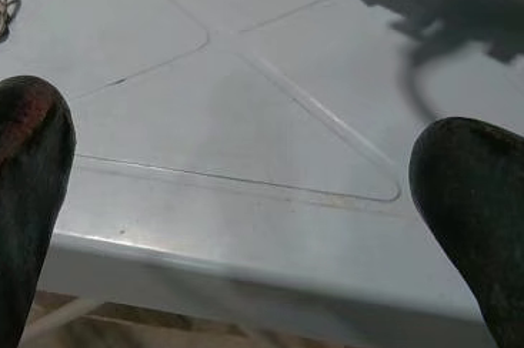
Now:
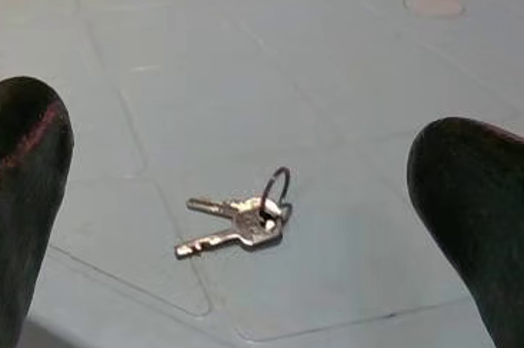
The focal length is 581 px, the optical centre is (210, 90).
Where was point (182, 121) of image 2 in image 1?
out of view
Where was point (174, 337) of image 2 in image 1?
out of view
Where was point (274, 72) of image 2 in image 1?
out of view
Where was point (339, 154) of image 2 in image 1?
out of view
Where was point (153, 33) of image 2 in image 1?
out of view
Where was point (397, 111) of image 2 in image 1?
out of view
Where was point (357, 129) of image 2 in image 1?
out of view
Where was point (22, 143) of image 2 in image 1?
on the gripper
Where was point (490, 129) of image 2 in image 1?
on the gripper
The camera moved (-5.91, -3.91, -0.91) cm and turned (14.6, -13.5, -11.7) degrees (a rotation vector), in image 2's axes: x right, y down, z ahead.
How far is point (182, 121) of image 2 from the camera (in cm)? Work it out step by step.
Match in image 1: out of view, so can't triangulate
Depth by eye ≈ 35.2 cm
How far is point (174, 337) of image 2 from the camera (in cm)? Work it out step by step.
Match in image 1: out of view, so can't triangulate
Depth by eye ≈ 22.7 cm
